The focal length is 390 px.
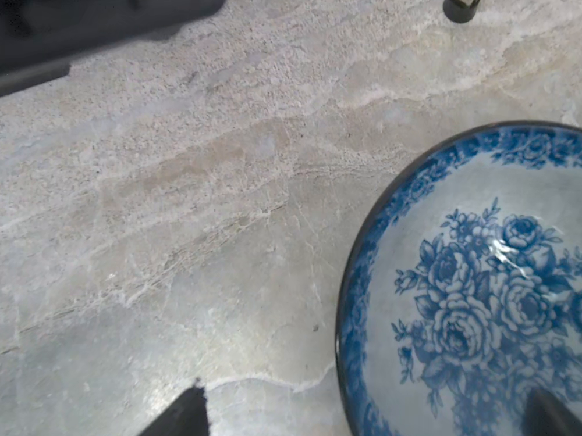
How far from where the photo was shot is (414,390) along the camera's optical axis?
0.14 meters

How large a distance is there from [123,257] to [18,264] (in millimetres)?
44

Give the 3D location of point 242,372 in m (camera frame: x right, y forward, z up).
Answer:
(-0.017, 0.172, -0.058)

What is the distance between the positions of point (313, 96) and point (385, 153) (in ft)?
0.14

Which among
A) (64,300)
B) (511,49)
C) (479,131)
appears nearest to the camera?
(479,131)

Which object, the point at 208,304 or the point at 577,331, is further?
the point at 208,304

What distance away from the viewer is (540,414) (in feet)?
0.26

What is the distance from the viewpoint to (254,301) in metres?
0.17

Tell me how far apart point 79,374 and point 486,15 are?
232 millimetres

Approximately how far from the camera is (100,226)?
0.623 feet

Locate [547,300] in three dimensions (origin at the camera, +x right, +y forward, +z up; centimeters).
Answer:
(9.9, 13.6, -3.0)

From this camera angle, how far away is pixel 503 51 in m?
0.17

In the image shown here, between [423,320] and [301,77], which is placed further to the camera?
[301,77]

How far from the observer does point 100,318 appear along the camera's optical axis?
0.18 meters

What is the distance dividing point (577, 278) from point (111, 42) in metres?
0.15

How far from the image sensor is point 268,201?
0.18m

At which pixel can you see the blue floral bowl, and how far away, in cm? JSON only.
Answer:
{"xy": [545, 321], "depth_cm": 13.7}

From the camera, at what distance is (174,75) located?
0.19 meters
